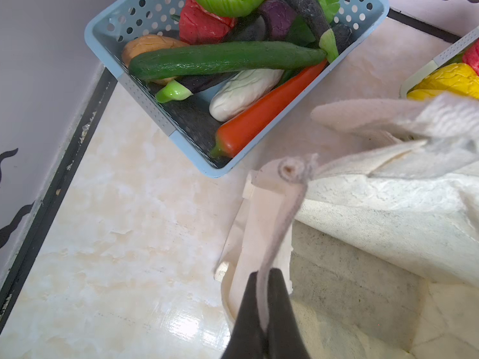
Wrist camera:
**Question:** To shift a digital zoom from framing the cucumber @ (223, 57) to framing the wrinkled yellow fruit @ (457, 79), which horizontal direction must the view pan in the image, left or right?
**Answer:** right

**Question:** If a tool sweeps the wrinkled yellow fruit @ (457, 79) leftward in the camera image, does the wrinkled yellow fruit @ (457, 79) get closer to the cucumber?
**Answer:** yes

